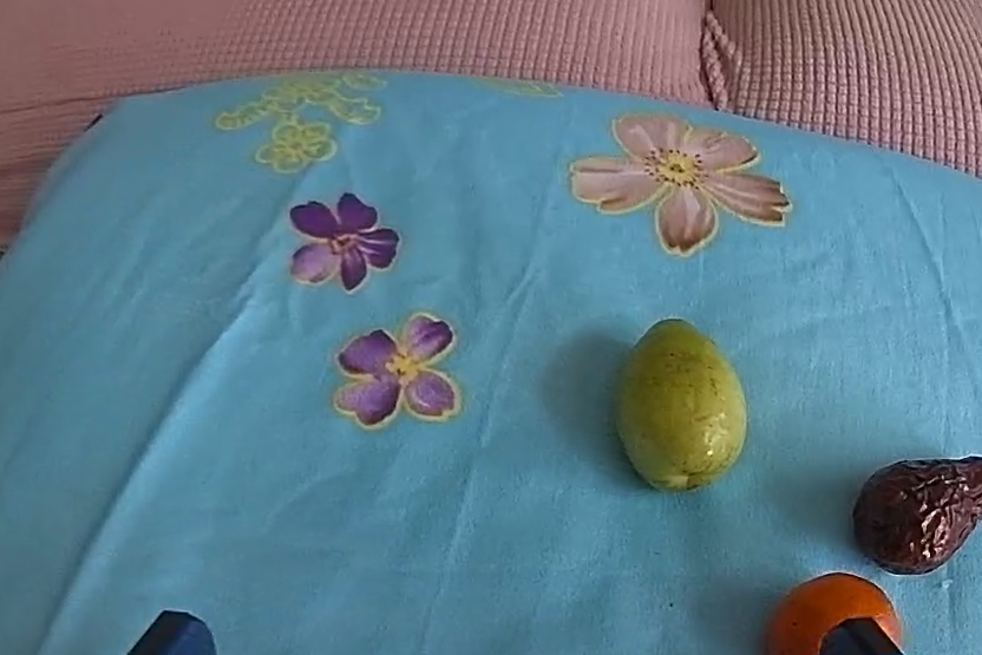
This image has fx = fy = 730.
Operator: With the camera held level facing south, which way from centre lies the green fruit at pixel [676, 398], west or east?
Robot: west
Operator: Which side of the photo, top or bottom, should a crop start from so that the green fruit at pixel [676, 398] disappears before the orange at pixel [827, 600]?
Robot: top
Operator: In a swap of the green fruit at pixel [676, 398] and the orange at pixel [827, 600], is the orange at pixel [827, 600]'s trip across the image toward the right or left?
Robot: left
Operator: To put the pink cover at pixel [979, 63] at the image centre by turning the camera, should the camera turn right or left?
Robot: right
